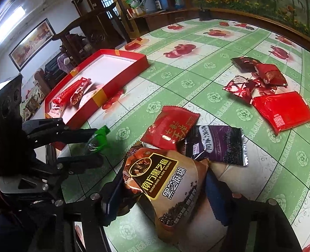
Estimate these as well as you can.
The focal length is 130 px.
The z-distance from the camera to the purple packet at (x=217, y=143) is 4.6 in.
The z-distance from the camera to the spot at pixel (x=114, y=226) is 4.5 in.
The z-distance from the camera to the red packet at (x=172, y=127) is 5.5 in.
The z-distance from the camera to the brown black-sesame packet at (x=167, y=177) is 3.4 in.
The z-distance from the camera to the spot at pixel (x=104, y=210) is 2.5 in.
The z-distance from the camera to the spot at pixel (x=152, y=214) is 4.4 in.
